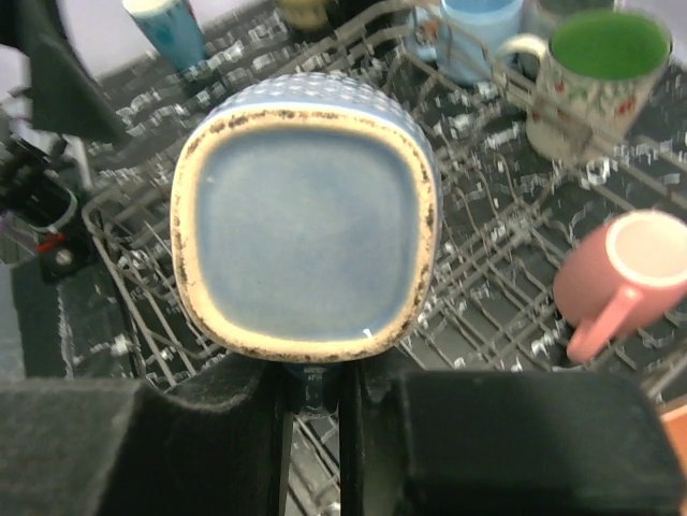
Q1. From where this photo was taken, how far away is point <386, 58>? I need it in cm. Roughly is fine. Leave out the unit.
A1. 58

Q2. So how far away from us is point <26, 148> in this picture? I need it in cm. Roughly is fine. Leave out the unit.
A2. 45

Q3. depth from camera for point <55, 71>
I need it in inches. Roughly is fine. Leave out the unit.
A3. 11

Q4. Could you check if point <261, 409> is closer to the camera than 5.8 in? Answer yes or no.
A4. yes

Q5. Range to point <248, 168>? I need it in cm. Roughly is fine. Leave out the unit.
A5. 6

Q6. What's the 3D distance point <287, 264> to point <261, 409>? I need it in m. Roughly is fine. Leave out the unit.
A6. 0.02

